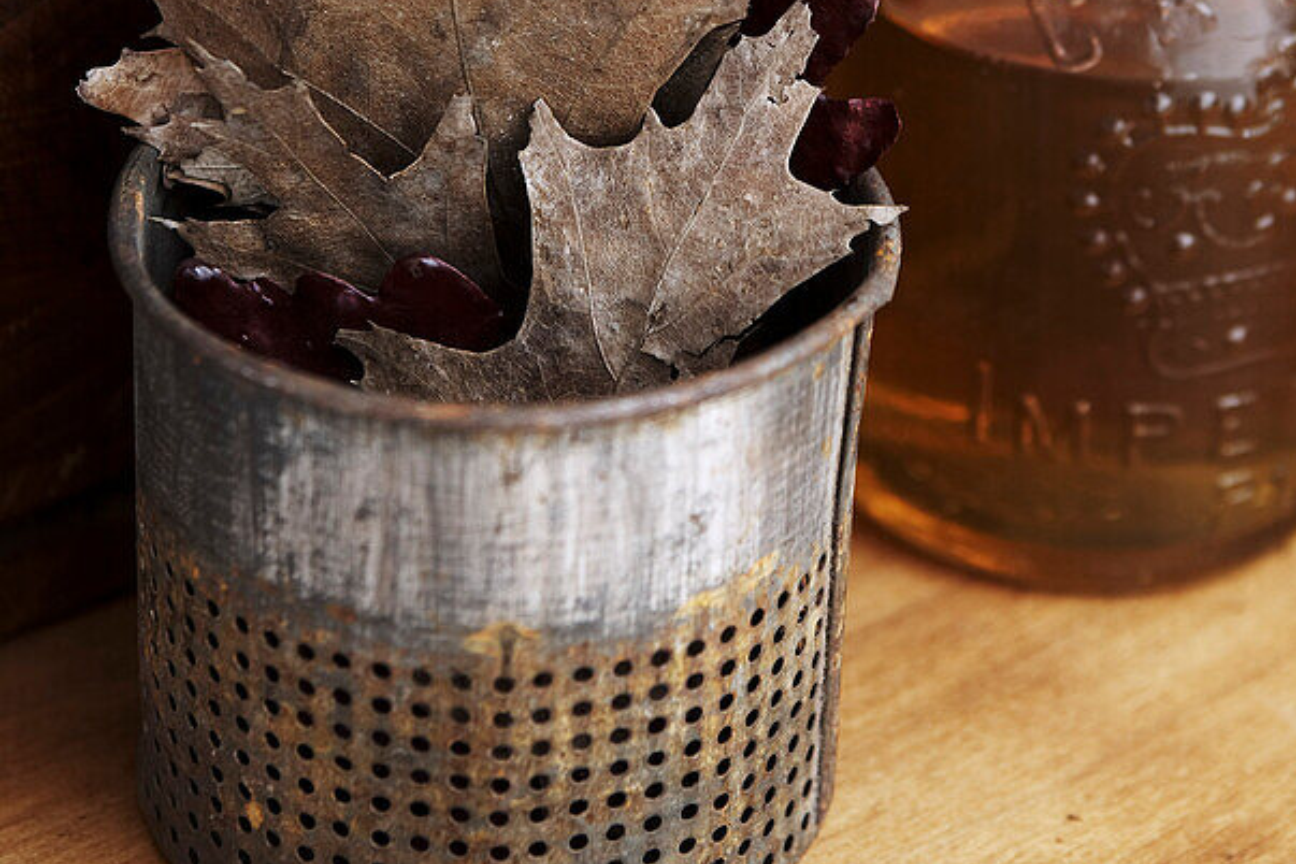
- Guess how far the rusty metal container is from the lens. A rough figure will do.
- Roughly 427 mm from the viewpoint.
